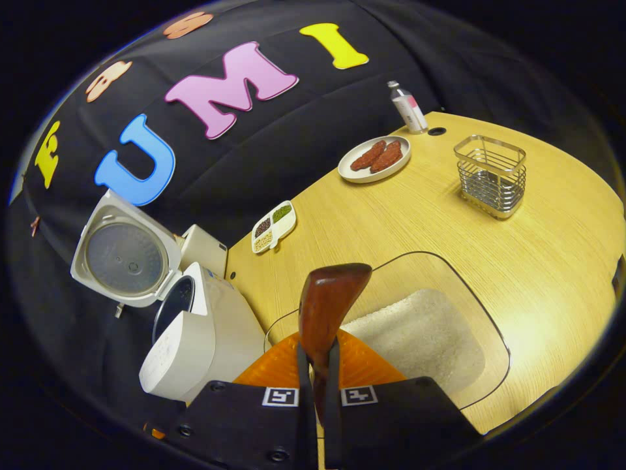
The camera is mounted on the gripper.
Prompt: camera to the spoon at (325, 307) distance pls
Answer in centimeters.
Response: 9.3

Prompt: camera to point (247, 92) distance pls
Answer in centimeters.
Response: 49.5

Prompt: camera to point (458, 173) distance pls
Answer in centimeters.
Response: 32.5

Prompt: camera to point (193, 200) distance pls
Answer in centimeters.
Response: 64.8

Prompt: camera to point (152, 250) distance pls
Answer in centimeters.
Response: 36.0

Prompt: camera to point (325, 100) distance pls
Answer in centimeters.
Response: 58.0

